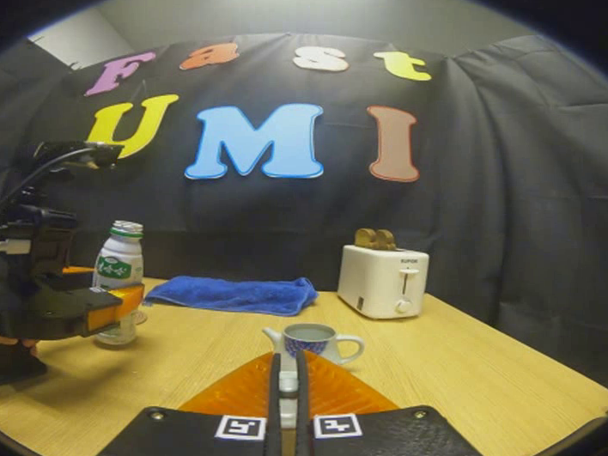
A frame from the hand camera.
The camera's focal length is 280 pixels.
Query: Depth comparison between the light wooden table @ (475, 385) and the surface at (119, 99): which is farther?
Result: surface at (119, 99)
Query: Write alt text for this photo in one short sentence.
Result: A gripper with orange fingers faces a wooden table holding kitchen items, with colourful letters on a black cloth backdrop.
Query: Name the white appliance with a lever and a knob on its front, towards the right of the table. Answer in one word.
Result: Toaster
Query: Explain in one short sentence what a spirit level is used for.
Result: A spirit level is used to check whether a surface is perfectly horizontal or vertical.
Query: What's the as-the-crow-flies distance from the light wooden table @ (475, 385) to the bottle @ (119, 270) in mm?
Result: 447
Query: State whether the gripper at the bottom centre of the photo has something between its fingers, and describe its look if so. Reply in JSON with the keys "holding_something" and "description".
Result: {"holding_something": true, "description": "a small pale grey or silvery object, held upright"}
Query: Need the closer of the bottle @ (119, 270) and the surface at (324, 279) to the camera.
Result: bottle @ (119, 270)
